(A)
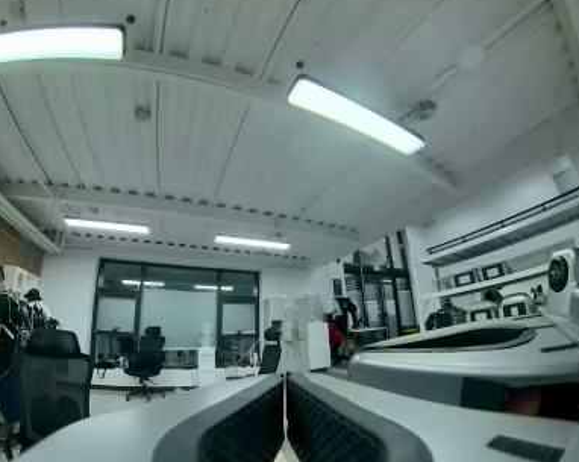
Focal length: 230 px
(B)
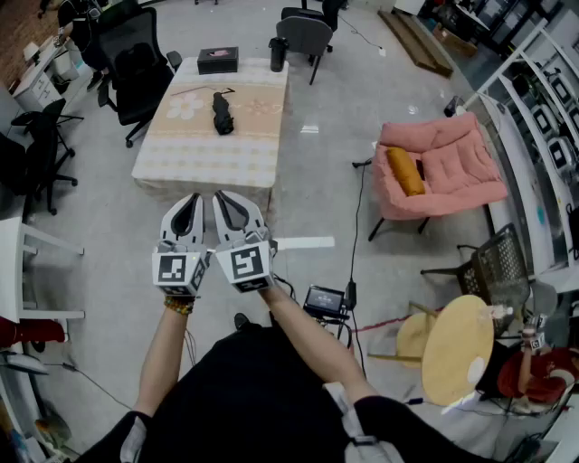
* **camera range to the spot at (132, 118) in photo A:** 1.77 m.
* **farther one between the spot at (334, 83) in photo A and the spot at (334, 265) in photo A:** The spot at (334, 265) in photo A.
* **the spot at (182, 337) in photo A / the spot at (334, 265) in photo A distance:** 4.16 m.
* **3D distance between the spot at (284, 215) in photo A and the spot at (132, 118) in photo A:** 2.46 m.
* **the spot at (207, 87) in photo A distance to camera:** 1.36 m.
